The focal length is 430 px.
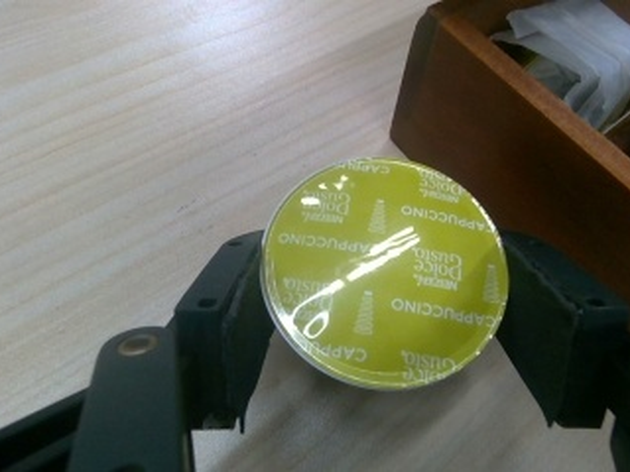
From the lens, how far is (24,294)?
0.126 meters

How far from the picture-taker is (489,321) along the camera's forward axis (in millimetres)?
78

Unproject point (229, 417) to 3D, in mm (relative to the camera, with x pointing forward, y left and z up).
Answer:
(72, 14, -30)

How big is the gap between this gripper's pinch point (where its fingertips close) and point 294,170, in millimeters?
51

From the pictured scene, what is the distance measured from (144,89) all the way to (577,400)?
164 millimetres

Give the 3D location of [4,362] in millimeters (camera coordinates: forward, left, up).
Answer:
(118, 82, -34)

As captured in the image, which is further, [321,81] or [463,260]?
[321,81]

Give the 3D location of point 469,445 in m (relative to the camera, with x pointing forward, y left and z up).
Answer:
(0.110, -0.041, -0.055)

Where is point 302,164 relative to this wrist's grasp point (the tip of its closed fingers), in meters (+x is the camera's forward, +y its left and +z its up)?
(0.035, 0.021, 0.032)

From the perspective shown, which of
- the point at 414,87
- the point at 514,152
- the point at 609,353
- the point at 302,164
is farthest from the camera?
the point at 302,164

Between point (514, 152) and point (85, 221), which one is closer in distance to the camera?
point (514, 152)

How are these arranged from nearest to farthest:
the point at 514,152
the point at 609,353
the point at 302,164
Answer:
the point at 609,353 < the point at 514,152 < the point at 302,164

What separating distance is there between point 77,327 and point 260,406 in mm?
56

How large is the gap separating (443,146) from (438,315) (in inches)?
2.65

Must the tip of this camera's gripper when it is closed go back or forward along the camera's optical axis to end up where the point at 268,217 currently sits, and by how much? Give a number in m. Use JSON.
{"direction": "forward", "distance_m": 0.025}

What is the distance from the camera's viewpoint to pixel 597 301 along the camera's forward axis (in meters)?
0.064

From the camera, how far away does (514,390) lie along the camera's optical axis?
0.116 metres

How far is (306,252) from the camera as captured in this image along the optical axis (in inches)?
3.29

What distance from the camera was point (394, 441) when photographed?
4.34 inches

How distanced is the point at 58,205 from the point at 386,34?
14.1 cm

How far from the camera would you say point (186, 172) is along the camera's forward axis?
0.145 metres

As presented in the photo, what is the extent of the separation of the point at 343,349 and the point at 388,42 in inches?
5.72

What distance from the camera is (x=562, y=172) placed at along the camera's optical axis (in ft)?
0.313

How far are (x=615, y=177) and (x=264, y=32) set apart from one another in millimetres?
144

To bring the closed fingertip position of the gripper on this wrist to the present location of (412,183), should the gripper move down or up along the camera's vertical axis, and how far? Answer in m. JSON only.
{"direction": "up", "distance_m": 0.018}

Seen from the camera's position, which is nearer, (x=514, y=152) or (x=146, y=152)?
(x=514, y=152)

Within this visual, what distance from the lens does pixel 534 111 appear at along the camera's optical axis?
9.4cm
